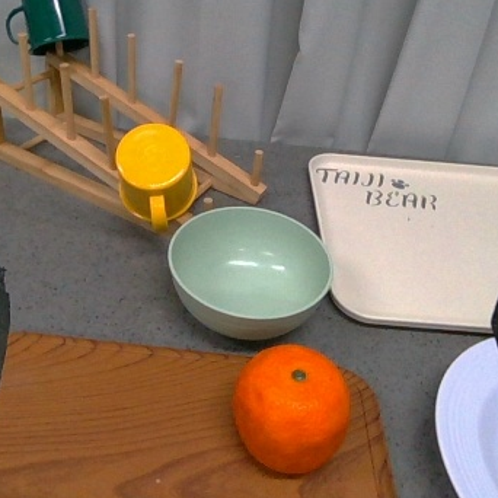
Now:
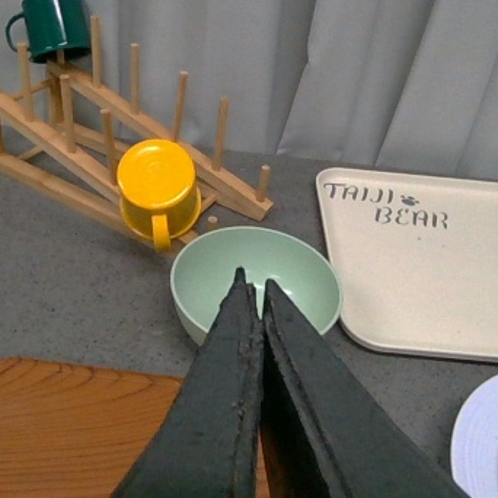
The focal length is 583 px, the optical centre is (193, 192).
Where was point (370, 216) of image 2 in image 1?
[361, 198]
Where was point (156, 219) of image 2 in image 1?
[154, 199]
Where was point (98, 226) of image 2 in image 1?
[98, 211]
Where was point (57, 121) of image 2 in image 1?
[57, 112]
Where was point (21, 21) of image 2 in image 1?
[20, 14]
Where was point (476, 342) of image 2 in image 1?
[463, 315]
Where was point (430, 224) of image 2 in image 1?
[419, 206]
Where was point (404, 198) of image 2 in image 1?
[394, 182]
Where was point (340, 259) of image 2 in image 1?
[331, 238]
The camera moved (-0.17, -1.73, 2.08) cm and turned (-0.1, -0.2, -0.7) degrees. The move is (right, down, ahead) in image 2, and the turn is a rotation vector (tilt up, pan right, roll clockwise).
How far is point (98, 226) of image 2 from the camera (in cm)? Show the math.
Same point in image 1: (98, 211)
Lens distortion: small
Without the rotation = (98, 211) rotated by (0.1, 0.2, 0.7) degrees = (100, 209)
Parallax in y = 209 - 226 = -17 px
Pixels from centre = 209 - 192 = 17 px
Depth = (focal length * move down - pixels from centre * move ahead) / parallax = (583 * (-1.73) - 17 * 2.08) / (-17) = (-1008.59 - 35.36) / (-17) = -1043.95 / (-17) = 61.4 cm
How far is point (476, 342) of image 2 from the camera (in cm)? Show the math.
Same point in image 1: (463, 315)
Lens distortion: small
Without the rotation = (463, 315) rotated by (0.1, 0.2, 0.7) degrees = (464, 317)
Parallax in y = 317 - 342 = -25 px
Pixels from centre = 317 - 192 = 125 px
Depth = (focal length * move down - pixels from centre * move ahead) / parallax = (583 * (-1.73) - 125 * 2.08) / (-25) = (-1008.59 - 260) / (-25) = -1268.59 / (-25) = 50.7 cm
